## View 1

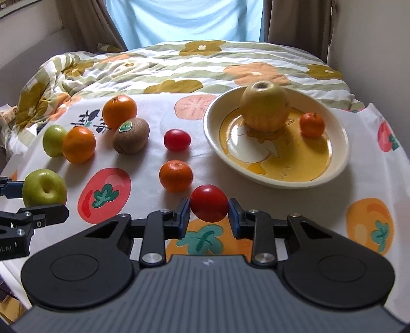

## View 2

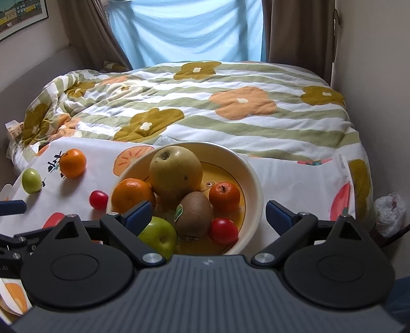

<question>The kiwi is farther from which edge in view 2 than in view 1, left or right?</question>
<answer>left</answer>
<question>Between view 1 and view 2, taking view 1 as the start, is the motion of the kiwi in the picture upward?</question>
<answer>no</answer>
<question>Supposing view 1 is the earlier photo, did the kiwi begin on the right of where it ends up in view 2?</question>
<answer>no</answer>
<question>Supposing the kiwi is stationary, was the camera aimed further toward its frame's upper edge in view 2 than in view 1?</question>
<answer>yes</answer>
